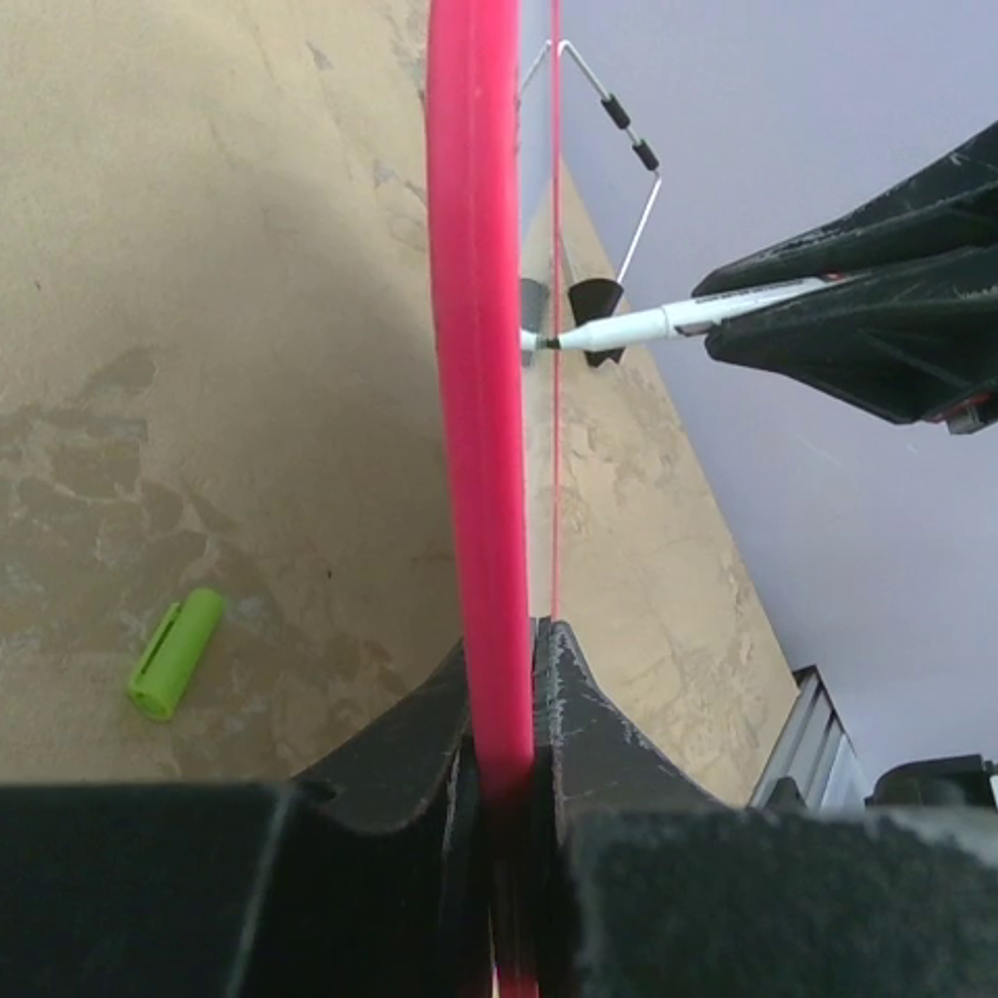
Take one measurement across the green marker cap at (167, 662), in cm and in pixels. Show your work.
Actual size: about 4.2 cm
Edges: (143, 712), (203, 589)
Size in the image = sqrt((203 - 143)^2 + (712 - 589)^2) = 137 px
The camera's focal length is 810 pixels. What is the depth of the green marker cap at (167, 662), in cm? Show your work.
Depth = focal length * actual size / size in the image = 810 * 4.2 / 137 = 24.8 cm
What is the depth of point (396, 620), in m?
0.333
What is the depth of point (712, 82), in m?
0.718
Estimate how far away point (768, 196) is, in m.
0.717
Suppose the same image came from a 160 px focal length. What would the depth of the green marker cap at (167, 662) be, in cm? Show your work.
Depth = focal length * actual size / size in the image = 160 * 4.2 / 137 = 4.9 cm
